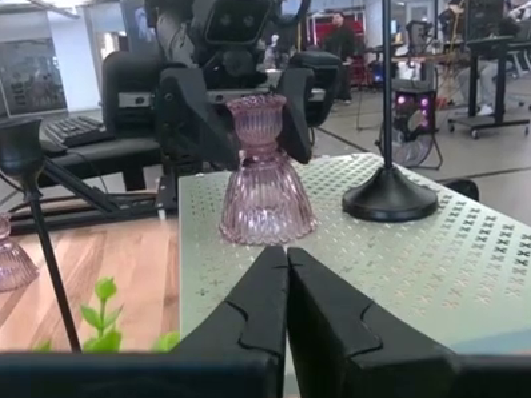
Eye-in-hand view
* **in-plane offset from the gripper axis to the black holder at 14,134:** Left 13 cm, up 0 cm
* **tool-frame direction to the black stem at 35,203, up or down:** Down
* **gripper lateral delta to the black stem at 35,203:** Left 13 cm
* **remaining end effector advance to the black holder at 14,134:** 13 cm
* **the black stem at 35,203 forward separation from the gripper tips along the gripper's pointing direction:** 14 cm
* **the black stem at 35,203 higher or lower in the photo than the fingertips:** Higher
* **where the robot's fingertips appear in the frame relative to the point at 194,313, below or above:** Above
